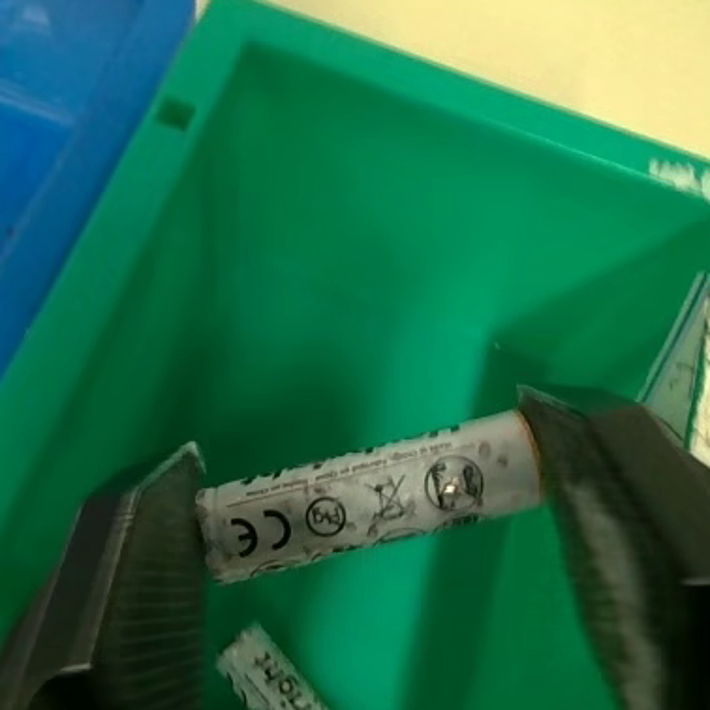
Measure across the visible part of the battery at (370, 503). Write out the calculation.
Physical size: about 1.2 cm
Edge pixels: (358, 454), (380, 541)
Size in the image = sqrt((380 - 358)^2 + (541 - 454)^2) = 90 px
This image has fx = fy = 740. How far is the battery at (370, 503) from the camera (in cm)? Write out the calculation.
Distance from the camera = focal length * physical size / size in the image = 740 * 1.2 / 90 = 9.9 cm
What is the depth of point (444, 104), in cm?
13.8
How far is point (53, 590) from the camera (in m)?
0.069
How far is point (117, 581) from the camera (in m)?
0.069
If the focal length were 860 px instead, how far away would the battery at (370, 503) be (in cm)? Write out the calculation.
Distance from the camera = focal length * physical size / size in the image = 860 * 1.2 / 90 = 11.5 cm
